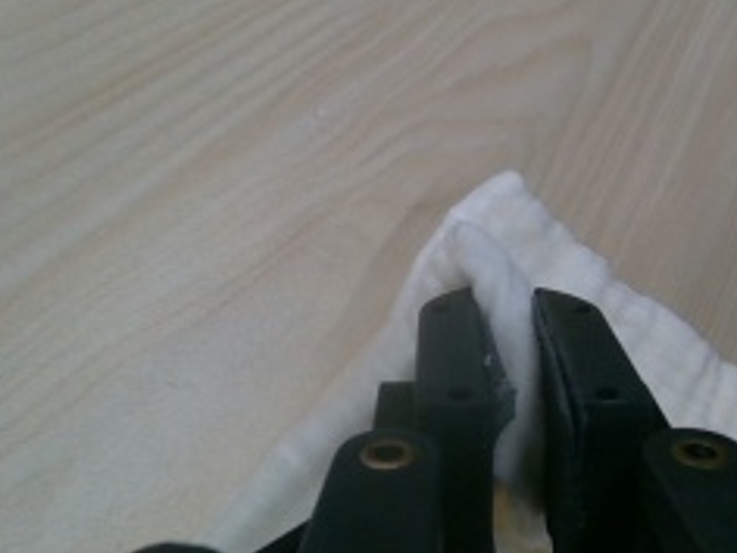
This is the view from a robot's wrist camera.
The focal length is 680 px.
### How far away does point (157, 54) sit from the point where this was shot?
181 millimeters, roughly.

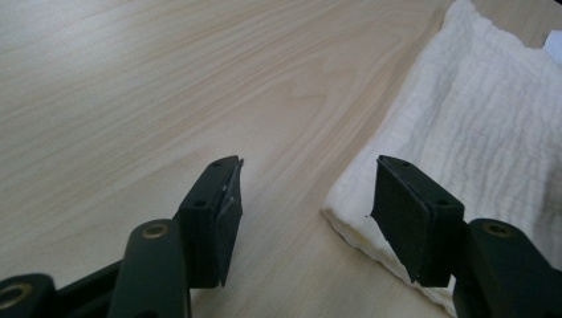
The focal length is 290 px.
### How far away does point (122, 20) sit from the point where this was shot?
174 millimeters, roughly.

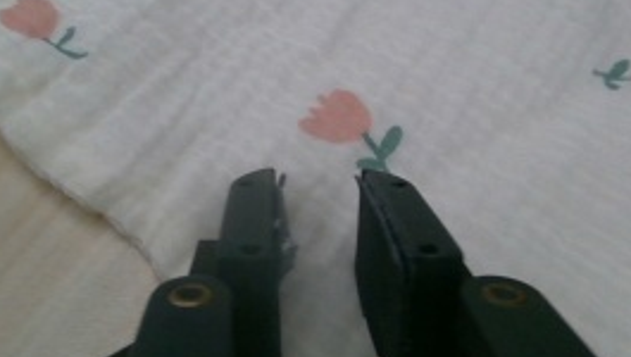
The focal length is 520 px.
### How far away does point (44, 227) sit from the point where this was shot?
107 millimeters, roughly.

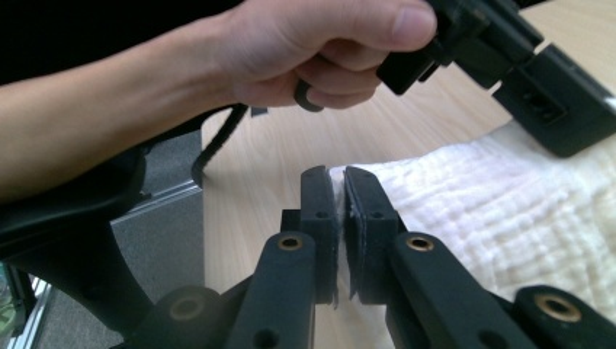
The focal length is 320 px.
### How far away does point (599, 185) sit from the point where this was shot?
127 millimeters, roughly.

